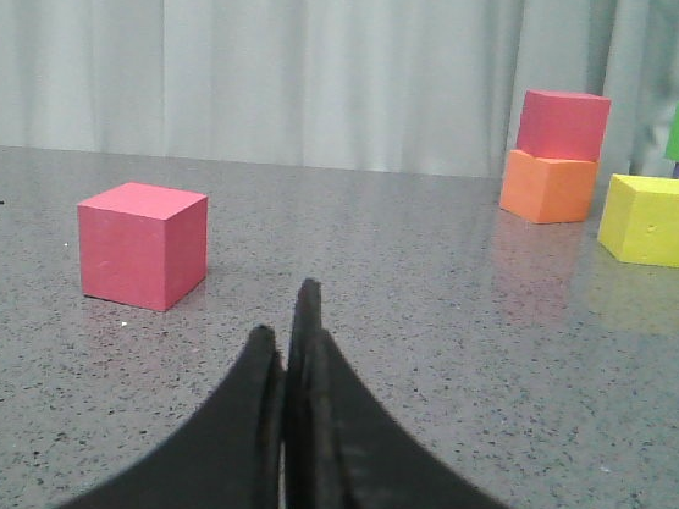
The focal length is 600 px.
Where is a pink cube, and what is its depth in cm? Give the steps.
Pixel: (142, 231)
Opposite edges: (81, 247), (205, 247)
Apparent span = 205 - 81 = 124 px
True span ≈ 7.9 cm
Distance = focal length * true span / apparent span = 600 * 7.9 / 124 = 38.2 cm
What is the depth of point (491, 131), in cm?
76.0
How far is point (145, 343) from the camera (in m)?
0.33
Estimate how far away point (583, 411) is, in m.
0.29
